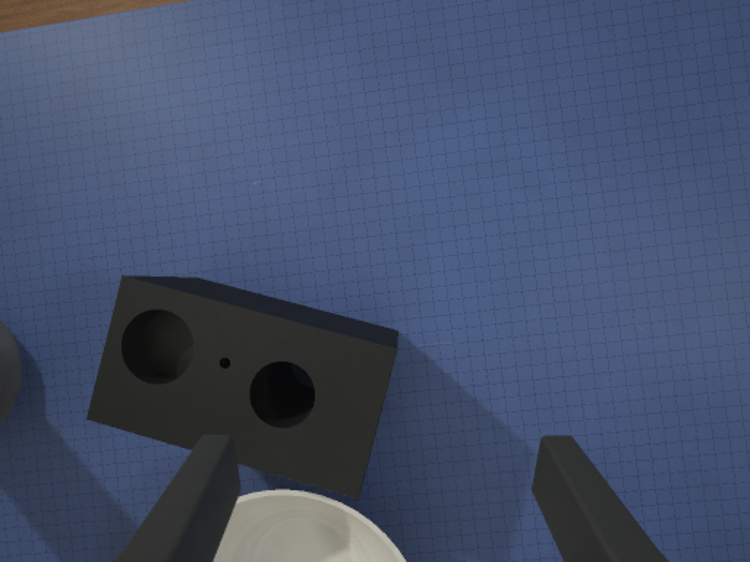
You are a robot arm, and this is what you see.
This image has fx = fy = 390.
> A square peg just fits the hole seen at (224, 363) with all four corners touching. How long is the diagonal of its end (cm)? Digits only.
0.5
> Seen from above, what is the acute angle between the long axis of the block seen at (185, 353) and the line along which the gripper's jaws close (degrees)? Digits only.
14
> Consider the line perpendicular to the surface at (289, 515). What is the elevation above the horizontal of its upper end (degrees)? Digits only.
47
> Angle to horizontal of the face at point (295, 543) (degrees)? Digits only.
0
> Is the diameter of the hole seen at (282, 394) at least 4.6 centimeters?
nope
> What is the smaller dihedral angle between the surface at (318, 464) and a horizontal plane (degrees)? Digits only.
0
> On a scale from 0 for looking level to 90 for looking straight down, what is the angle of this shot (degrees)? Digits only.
86
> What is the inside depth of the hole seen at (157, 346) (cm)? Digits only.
1.5
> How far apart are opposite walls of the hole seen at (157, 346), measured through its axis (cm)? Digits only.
3.4
